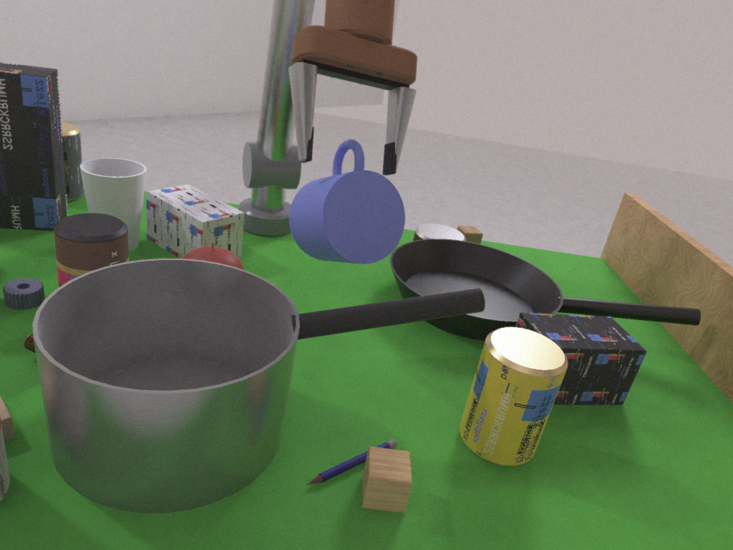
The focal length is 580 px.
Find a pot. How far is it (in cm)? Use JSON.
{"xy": [179, 349], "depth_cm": 59.0}
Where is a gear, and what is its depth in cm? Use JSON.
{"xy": [23, 293], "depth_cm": 62.5}
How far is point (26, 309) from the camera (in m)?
0.632
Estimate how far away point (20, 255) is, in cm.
73.4
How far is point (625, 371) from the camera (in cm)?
62.9
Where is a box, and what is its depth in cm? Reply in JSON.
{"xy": [192, 221], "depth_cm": 75.3}
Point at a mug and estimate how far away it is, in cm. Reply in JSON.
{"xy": [348, 213], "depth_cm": 55.4}
